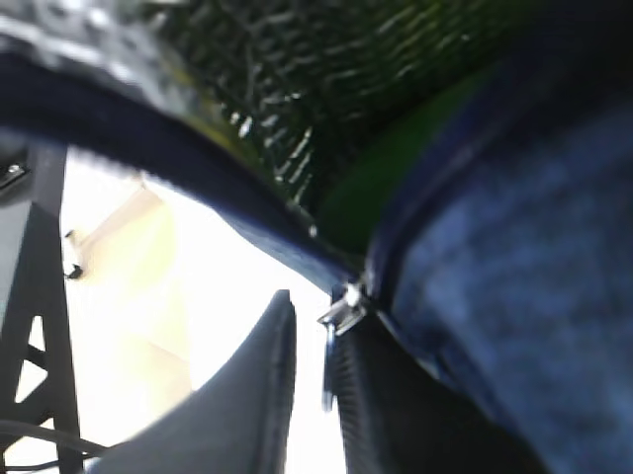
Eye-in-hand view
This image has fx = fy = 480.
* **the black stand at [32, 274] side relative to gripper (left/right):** Left.
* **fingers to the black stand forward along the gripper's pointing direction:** 20.8 centimetres.
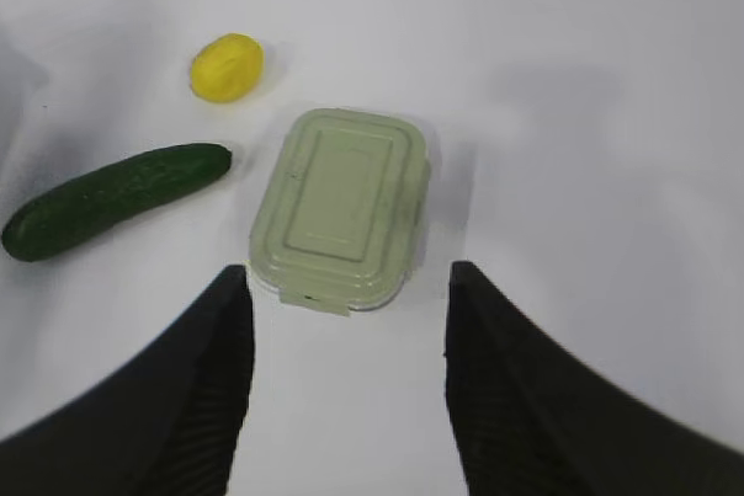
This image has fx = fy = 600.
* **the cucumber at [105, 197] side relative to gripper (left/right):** Left.
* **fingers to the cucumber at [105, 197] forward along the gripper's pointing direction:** 29.9 centimetres.
